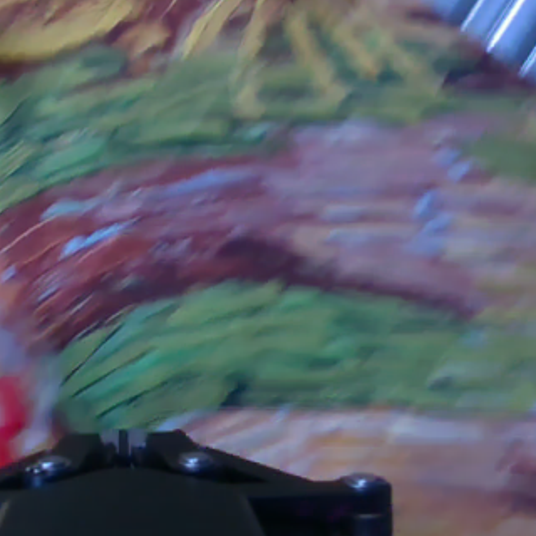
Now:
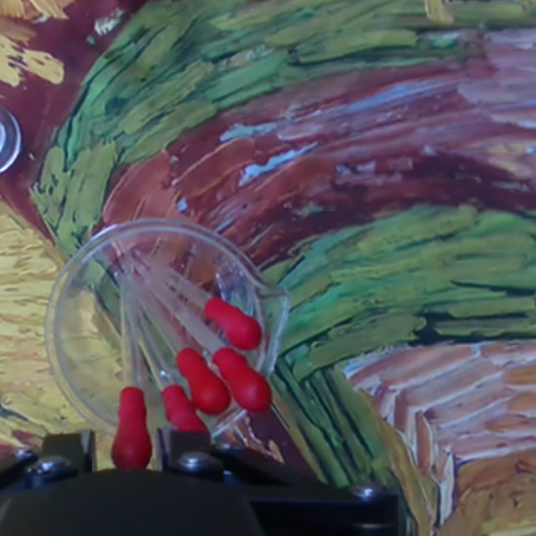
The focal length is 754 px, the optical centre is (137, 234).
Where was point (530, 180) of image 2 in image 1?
[331, 262]
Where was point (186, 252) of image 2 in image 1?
[11, 317]
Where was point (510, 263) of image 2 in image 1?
[311, 338]
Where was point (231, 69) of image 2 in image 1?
[55, 150]
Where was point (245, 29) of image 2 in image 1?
[69, 113]
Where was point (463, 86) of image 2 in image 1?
[271, 174]
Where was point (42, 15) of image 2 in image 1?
out of view
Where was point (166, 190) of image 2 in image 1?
out of view
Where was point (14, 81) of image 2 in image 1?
out of view
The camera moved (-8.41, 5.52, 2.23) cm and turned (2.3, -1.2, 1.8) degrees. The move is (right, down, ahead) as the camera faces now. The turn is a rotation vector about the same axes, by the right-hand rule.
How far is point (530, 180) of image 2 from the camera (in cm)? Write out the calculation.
In image 1: (331, 262)
Lens distortion: small
Without the rotation = (331, 262) rotated by (-2.3, 1.2, -1.8) degrees = (350, 286)
Shift in x = 350 − 530 = -180 px
Pixels from centre = 350 − 137 = 213 px
Depth = (focal length × move right − pixels from centre × move ahead) ÷ shift = (754 × (-8.41) − 213 × 2.23) ÷ (-180) = (-6341.14 − 474.99) ÷ (-180) = -6816.13 ÷ (-180) = 37.9 cm
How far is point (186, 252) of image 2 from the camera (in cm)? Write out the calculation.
In image 1: (11, 317)
Lens distortion: small
Without the rotation = (11, 317) rotated by (-2.3, 1.2, -1.8) degrees = (30, 351)
Shift in x = 30 − 186 = -156 px
Pixels from centre = 30 − 137 = -107 px
Depth = (focal length × move right − pixels from centre × move ahead) ÷ shift = (754 × (-8.41) − (-107) × 2.23) ÷ (-156) = (-6341.14 − (-238.61)) ÷ (-156) = -6102.53 ÷ (-156) = 39.1 cm
